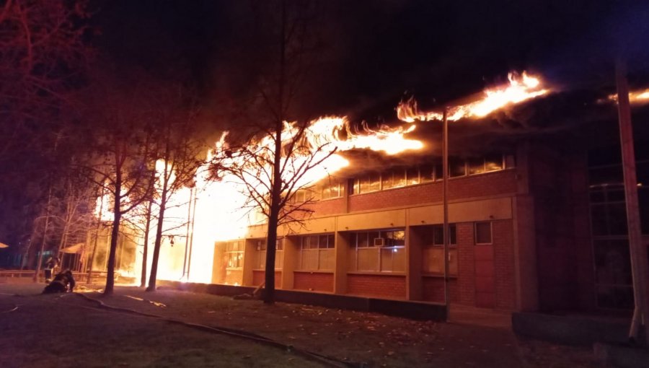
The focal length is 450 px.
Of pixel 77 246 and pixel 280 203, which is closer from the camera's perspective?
pixel 280 203

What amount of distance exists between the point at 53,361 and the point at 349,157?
15.0 m

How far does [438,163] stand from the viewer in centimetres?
1944

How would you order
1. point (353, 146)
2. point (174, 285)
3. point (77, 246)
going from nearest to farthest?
point (353, 146) < point (174, 285) < point (77, 246)

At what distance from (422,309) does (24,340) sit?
954 cm

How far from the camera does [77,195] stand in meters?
33.6

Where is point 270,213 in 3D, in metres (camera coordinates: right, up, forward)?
(-2.02, -1.12, 16.80)

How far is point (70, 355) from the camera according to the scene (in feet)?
23.3

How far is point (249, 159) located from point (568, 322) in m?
13.1

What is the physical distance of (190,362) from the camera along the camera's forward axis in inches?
265

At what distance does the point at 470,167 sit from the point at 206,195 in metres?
21.7

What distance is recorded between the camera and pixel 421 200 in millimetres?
19875

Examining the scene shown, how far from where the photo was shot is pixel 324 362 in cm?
696

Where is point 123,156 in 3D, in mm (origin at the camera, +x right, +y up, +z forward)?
(-9177, 1269, 20453)

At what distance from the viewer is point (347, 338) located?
934 centimetres

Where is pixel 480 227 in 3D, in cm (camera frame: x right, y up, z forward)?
(609, -170, 1745)

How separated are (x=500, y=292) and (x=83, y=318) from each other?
1335cm

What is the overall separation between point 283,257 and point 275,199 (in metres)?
12.0

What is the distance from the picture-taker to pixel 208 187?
32.5 meters

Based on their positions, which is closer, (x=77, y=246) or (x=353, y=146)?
(x=353, y=146)

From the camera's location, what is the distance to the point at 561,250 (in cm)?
1641

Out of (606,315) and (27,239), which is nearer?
(606,315)

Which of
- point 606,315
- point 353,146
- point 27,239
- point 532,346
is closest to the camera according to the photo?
point 532,346
